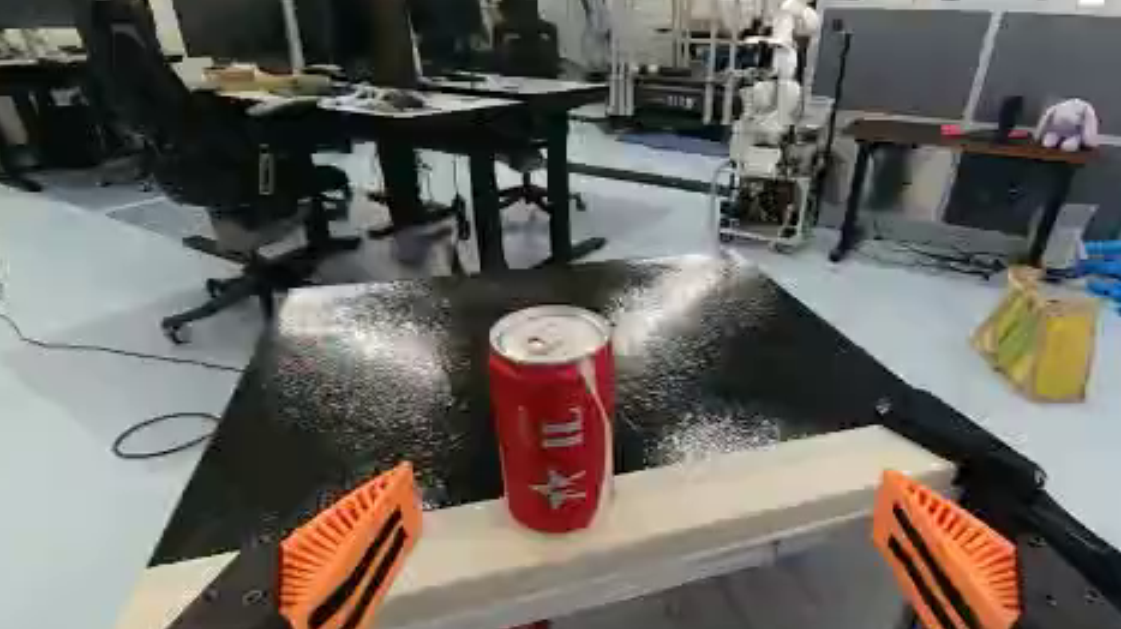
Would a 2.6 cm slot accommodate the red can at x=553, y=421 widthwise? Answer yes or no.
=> No.
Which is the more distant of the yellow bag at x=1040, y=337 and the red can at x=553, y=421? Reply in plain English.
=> The yellow bag is the farther one.
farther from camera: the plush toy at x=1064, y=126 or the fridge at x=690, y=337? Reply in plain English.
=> The plush toy is more distant.
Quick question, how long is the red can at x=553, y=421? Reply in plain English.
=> It's about 11.1 cm long.
